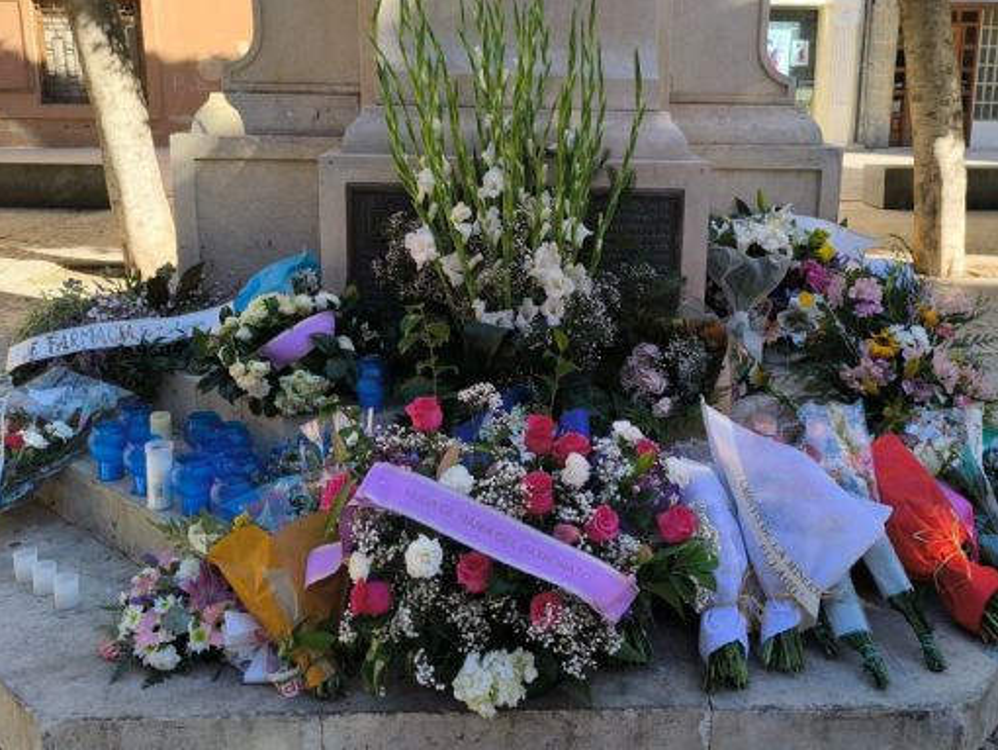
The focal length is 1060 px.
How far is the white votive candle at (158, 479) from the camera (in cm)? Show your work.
Endpoints: (158, 439), (161, 511)
Real size ≈ 22.5 cm
Size in the image = √((161 − 158)² + (511 − 439)²) = 72 px
Depth = focal length × real size / size in the image = 1060 × 22.5 / 72 = 331.2 cm
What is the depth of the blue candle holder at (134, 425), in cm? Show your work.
Endpoints: (136, 401), (135, 443)
Real size ≈ 14.8 cm
Size in the image = √((136 − 135)² + (443 − 401)²) = 42 px
Depth = focal length × real size / size in the image = 1060 × 14.8 / 42 = 373.5 cm
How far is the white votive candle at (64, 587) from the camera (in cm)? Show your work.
Endpoints: (65, 570), (65, 609)
Real size ≈ 11.1 cm
Size in the image = 609 − 570 = 39 px
Depth = focal length × real size / size in the image = 1060 × 11.1 / 39 = 301.7 cm
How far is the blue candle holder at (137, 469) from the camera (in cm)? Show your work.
Endpoints: (135, 442), (137, 496)
Real size ≈ 17.6 cm
Size in the image = √((137 − 135)² + (496 − 442)²) = 54 px
Depth = focal length × real size / size in the image = 1060 × 17.6 / 54 = 345.5 cm
